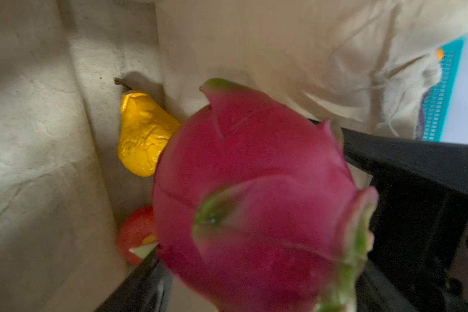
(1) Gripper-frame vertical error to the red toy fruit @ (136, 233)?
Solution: down 95 millimeters
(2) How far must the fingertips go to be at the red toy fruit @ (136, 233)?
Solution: approx. 177 millimeters
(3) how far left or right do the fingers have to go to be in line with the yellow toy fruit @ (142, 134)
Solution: left 98 millimeters
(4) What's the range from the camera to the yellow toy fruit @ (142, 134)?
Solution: approx. 195 millimeters
